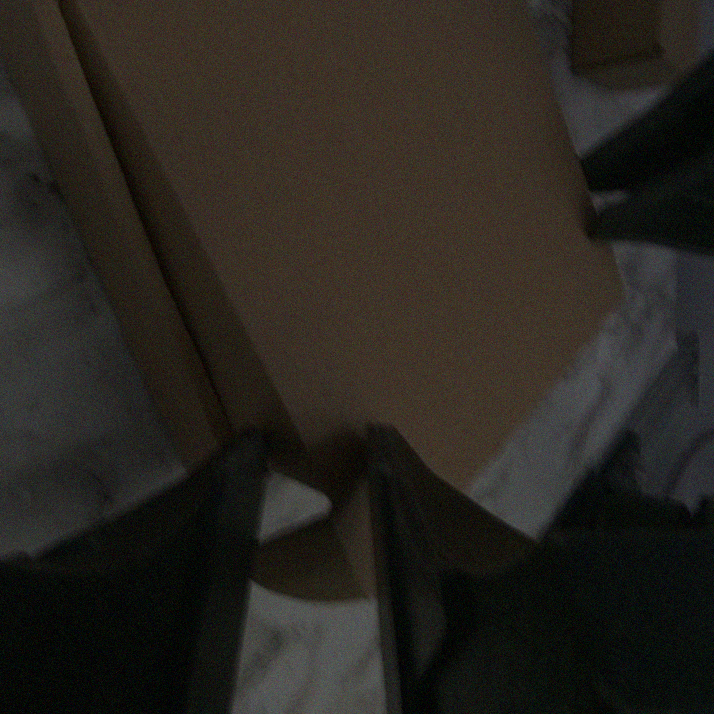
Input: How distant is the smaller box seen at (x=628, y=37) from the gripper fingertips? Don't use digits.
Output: three hundred thirty-three millimetres
